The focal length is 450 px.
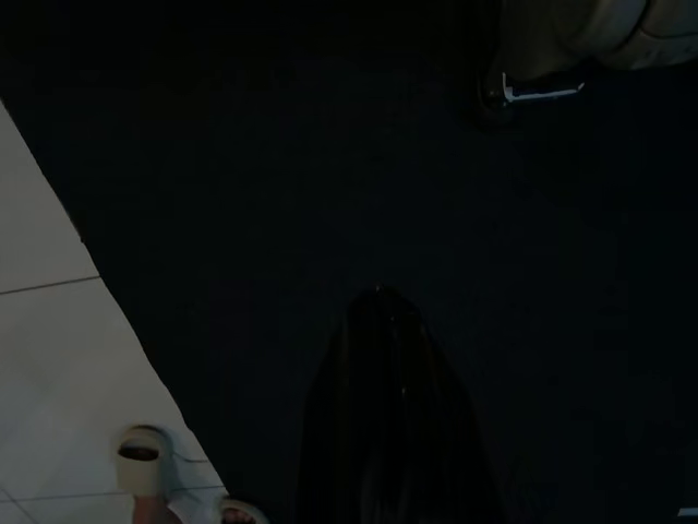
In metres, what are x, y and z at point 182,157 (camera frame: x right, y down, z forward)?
(-0.216, -0.130, 0.559)

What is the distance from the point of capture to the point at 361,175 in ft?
1.83

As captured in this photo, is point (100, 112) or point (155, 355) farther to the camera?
point (155, 355)

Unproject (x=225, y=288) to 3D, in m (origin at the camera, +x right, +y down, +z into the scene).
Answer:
(-0.188, 0.040, 0.649)

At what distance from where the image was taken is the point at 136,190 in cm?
58.3

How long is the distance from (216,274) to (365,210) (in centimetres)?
23.6

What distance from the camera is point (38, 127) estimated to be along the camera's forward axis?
0.55 metres

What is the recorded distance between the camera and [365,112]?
521 mm

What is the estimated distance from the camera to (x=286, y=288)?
643 millimetres

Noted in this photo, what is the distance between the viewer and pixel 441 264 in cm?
61.1

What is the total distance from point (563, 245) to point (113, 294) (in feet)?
2.12

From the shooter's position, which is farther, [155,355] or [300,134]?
[155,355]

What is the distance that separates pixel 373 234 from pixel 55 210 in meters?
0.43

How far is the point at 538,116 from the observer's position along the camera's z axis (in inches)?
20.11

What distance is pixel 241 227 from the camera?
59.9 centimetres

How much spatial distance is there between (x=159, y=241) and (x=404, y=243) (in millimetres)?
338

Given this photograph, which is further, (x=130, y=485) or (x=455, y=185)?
(x=130, y=485)

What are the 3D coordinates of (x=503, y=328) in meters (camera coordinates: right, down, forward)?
(0.219, 0.099, 0.657)

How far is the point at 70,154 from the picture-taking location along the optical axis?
56.4 cm

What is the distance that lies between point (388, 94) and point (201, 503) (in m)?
0.88

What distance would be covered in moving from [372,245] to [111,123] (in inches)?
14.13
